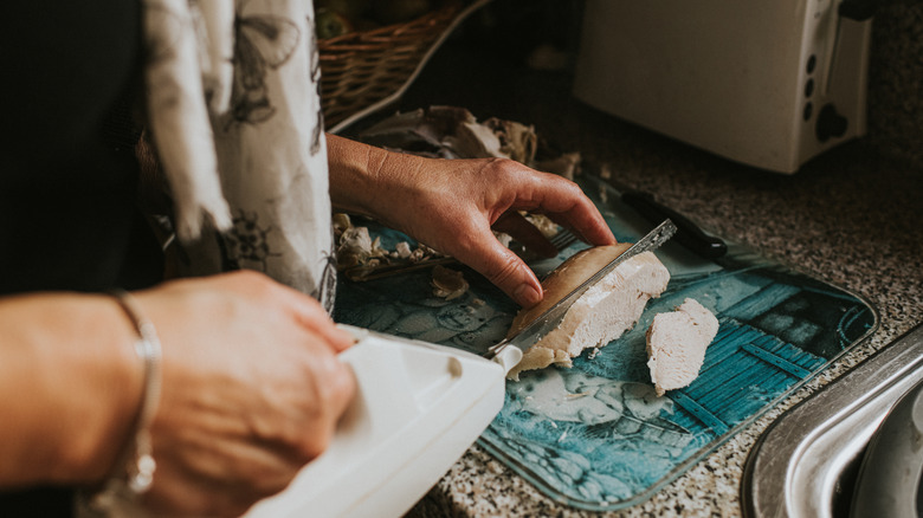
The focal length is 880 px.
What is the Euclidean distance between the silver bracelet near <146, 415> and the knife blade near <559, 309>?
a. 19 inches b. 13 inches c. 6 inches d. 9 inches
=> d.
I need to know which is nearer the camera, the silver bracelet near <146, 415> or the teal cutting board near <613, 387>.
a. the teal cutting board b. the silver bracelet
=> b.
i need the depth for the knife blade near <559, 309>
a. 6 inches b. 12 inches c. 18 inches d. 9 inches
=> c.
